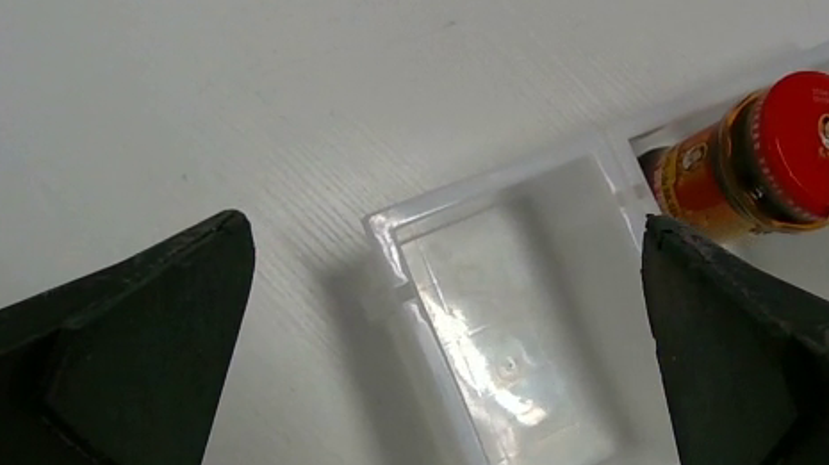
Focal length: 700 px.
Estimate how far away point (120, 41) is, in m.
0.349
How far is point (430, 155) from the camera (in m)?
0.380
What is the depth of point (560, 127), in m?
0.410
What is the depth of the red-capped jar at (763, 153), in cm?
28.8
